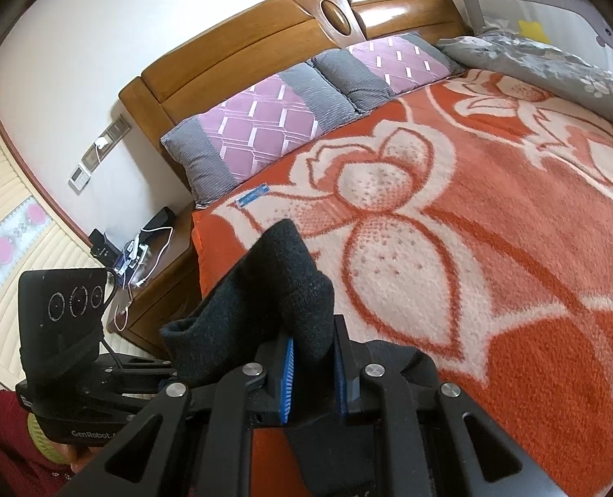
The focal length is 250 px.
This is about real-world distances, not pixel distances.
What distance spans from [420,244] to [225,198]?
59.4 cm

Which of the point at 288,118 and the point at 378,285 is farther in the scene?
the point at 288,118

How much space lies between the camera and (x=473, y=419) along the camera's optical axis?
49mm

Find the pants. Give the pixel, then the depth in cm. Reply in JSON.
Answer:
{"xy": [289, 289], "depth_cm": 10.1}

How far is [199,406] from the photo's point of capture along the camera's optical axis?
62 millimetres

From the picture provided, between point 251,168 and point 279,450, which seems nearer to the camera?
point 279,450

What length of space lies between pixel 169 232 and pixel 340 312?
84.1cm

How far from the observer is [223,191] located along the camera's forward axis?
0.75m

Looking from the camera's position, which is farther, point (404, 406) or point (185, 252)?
point (185, 252)

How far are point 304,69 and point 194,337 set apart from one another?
95.4 centimetres

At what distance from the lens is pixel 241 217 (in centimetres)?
61.0

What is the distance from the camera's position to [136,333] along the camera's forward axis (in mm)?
793

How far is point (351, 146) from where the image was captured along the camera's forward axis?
2.040 ft

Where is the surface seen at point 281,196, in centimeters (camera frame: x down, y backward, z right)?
(-12.5, -59.6, -6.0)

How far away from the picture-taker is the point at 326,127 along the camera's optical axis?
28.89 inches

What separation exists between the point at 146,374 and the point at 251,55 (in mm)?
976

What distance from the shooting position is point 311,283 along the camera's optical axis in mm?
102

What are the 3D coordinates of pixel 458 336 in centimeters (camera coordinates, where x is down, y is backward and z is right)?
(9.4, -22.4, 16.5)
